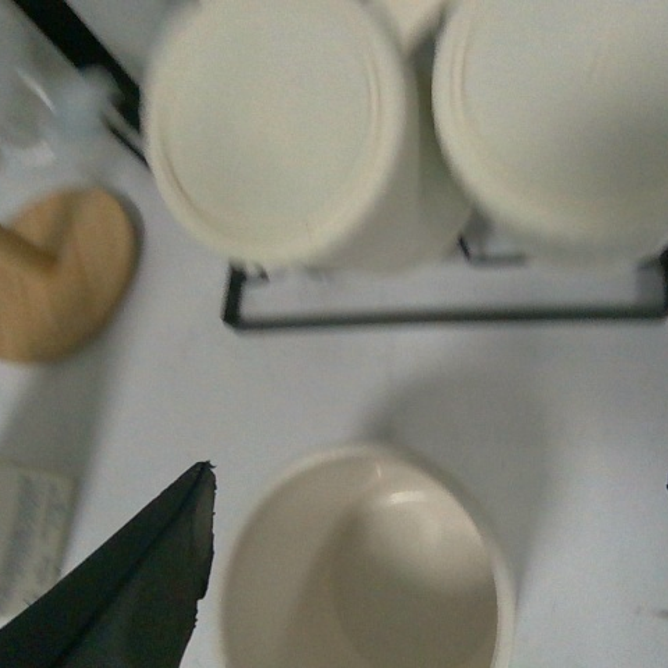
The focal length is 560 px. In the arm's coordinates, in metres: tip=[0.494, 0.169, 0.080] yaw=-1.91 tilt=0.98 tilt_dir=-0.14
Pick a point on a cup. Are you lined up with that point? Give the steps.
Cup: pixel (366, 564)
Spot straight below the gripper: (472, 517)
Offset right in the picture ~ -0.052 m
Offset up in the picture ~ -0.011 m
Picture right, in the arm's axes = (cos(yaw), sin(yaw)) = (cos(-1.91), sin(-1.91)) = (-0.333, -0.943)
Picture up, in the arm's axes = (-sin(yaw), cos(yaw)) = (0.943, -0.333)
Move = offset right * picture right + offset up * picture up = -0.052 * (-0.333, -0.943) + (-0.011) * (0.943, -0.333) = (0.007, 0.053) m
Goal = tip + move = (0.494, 0.169) + (0.007, 0.053) = (0.501, 0.222) m
Length of the move = sqrt(0.007**2 + 0.053**2) = 0.053 m
Lined up (within 0.02 m)? 0.053 >= 0.02, so no
